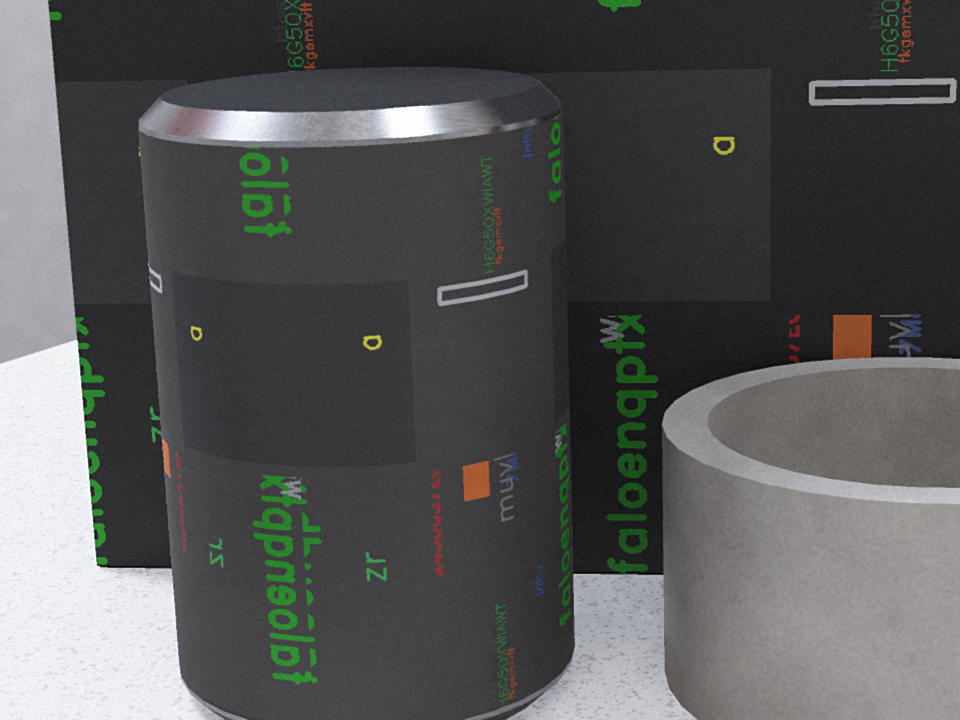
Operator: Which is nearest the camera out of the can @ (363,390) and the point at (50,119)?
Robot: The can @ (363,390).
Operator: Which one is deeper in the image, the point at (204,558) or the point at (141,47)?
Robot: The point at (141,47).
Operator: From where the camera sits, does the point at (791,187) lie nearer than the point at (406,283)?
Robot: No.
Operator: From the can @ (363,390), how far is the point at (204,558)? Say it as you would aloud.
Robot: Five centimetres.
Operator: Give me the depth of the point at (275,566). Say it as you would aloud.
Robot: Thirty-three centimetres.
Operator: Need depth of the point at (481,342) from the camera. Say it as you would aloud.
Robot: Thirty-three centimetres.
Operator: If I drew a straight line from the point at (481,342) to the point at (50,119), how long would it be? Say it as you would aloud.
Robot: Two hundred fifty centimetres.
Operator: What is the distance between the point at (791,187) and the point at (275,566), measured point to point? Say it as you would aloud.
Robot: Thirteen centimetres.
